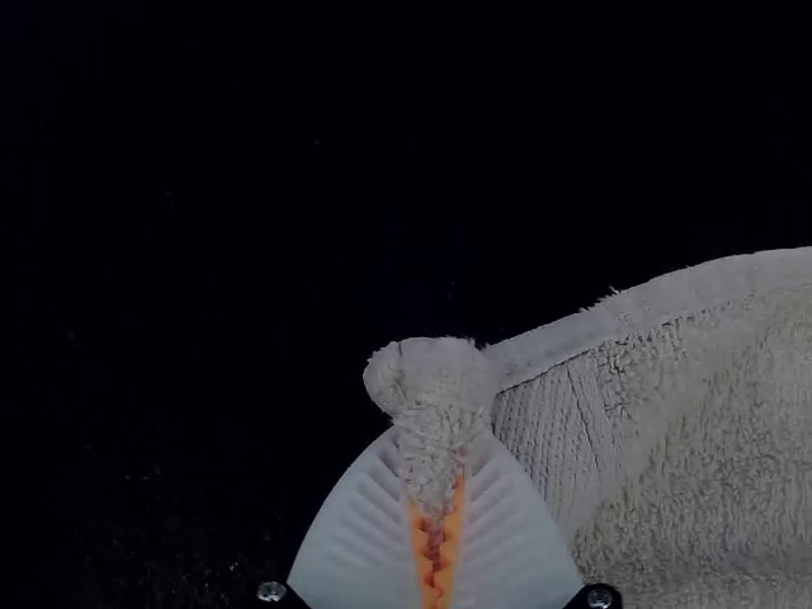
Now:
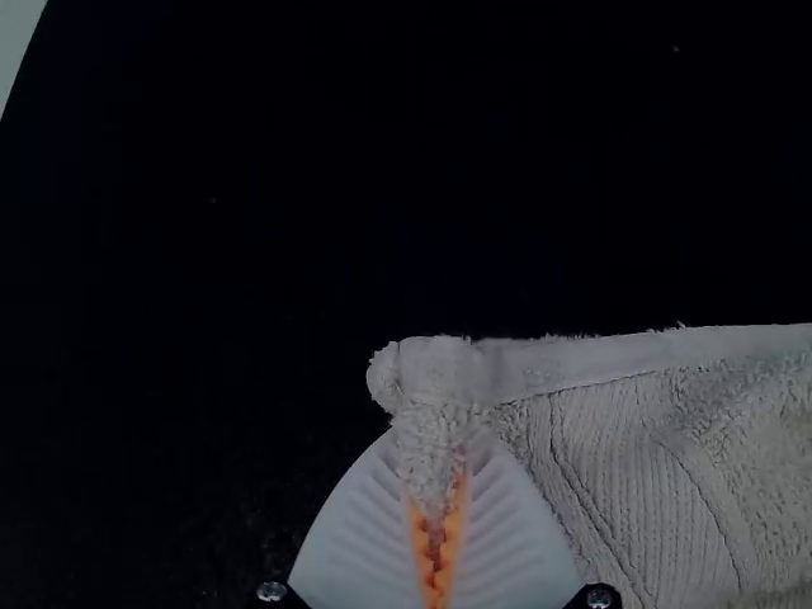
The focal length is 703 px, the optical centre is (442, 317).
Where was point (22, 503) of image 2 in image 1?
out of view
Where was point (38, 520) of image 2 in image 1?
out of view
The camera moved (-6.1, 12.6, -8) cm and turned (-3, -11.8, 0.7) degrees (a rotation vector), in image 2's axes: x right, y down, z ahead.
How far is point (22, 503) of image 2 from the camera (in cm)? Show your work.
In image 1: out of view, so can't triangulate
Estimated depth ≈ 22.1 cm
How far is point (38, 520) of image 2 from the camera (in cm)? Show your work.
In image 1: out of view, so can't triangulate
Estimated depth ≈ 21.7 cm
